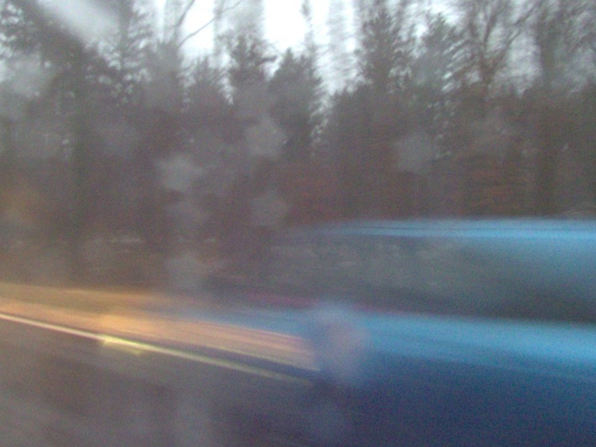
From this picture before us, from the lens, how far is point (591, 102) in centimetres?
2004

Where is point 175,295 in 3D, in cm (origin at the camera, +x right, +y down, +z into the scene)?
(-291, 164, 1472)

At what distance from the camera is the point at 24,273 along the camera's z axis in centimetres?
1801

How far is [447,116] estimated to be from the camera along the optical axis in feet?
46.8

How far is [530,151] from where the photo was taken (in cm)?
1527

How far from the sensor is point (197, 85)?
59.7ft

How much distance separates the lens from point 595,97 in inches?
780

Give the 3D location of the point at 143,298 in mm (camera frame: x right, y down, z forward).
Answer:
(-3864, 1810, 15480)

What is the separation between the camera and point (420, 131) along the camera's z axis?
15.6 metres

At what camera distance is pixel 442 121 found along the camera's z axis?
14833 mm

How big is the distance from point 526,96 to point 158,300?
9.40m

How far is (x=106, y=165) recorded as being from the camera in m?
19.4

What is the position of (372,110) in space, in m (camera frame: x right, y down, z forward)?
(2.30, -3.45, 20.01)
